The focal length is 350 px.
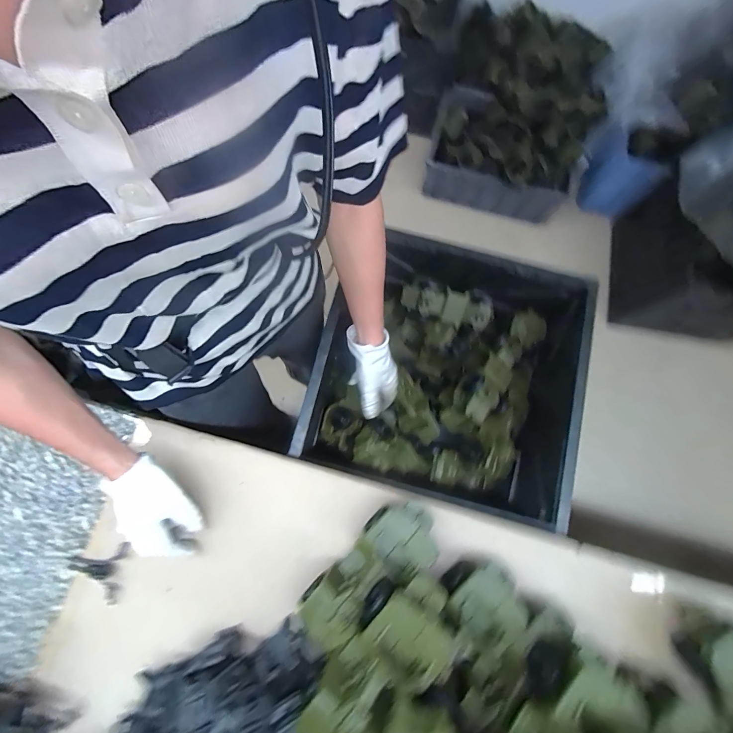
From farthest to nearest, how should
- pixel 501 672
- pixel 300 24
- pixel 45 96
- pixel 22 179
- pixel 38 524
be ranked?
pixel 38 524 → pixel 501 672 → pixel 300 24 → pixel 22 179 → pixel 45 96

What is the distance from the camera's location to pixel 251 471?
489 mm

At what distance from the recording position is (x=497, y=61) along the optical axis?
1.181 m

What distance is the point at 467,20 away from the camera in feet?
3.888

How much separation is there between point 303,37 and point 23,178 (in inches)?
6.25

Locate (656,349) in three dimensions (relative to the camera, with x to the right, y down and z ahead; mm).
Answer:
(1116, -64, 1351)

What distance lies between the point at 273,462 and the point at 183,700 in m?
0.270

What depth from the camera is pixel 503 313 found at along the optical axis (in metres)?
0.768

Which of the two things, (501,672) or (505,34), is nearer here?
(501,672)

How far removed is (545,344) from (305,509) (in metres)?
0.591

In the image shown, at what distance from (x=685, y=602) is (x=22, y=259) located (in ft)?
2.417

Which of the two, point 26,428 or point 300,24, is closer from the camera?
point 300,24

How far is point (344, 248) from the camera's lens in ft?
1.393

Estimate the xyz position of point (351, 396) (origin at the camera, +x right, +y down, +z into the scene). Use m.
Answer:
(-0.030, 0.058, 0.687)

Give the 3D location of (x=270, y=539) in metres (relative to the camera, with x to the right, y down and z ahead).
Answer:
(-0.130, 0.234, 0.474)

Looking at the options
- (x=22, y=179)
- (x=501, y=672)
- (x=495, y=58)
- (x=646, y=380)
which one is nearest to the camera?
(x=22, y=179)

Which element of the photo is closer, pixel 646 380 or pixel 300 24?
pixel 300 24

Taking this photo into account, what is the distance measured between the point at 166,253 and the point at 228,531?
1.277 ft

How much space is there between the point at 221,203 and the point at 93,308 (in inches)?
4.56

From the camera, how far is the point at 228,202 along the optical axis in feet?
0.712

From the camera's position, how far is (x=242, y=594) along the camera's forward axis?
45.6 cm

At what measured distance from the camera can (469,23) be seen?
117.4cm

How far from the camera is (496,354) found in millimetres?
666
